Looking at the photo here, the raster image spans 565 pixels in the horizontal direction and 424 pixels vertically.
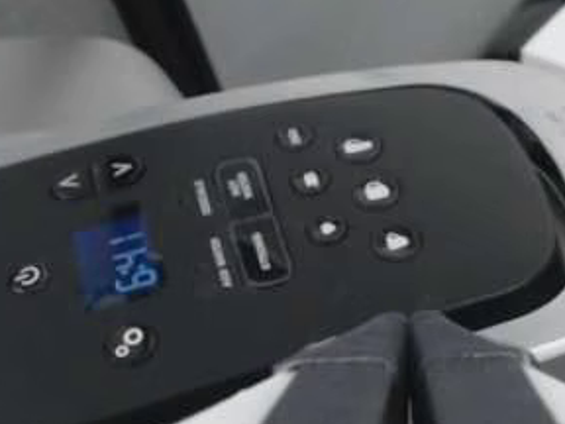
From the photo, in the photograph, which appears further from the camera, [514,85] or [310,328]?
[514,85]

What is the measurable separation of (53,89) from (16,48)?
0.081ft

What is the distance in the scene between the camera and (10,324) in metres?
0.268

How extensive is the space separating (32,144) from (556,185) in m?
0.128

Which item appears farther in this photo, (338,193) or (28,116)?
(28,116)

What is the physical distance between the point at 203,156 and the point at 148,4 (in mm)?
214

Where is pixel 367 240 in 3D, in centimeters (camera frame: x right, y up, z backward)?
(1.8, -0.6, -27.0)

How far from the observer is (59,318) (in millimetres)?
266

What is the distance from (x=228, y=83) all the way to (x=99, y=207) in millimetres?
284

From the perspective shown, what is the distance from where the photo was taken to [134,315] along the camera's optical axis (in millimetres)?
264

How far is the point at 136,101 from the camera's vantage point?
13.92 inches

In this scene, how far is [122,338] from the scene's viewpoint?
0.850ft

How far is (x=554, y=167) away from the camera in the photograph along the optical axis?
288 millimetres

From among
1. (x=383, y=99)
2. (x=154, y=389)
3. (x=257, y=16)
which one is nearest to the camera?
(x=154, y=389)

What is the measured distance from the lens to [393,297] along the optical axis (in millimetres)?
258

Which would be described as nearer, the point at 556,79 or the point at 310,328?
the point at 310,328

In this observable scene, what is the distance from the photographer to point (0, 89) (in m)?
0.347

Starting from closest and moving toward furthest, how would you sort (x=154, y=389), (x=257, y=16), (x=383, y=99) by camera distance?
(x=154, y=389) → (x=383, y=99) → (x=257, y=16)

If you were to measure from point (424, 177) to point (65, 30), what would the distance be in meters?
0.240

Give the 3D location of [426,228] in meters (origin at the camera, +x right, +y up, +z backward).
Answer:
(0.031, -0.004, -0.271)

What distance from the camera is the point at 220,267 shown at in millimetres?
269

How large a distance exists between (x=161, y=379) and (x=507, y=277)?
0.074m

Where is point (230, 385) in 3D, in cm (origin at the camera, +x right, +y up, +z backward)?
(-1.0, -3.4, -24.9)
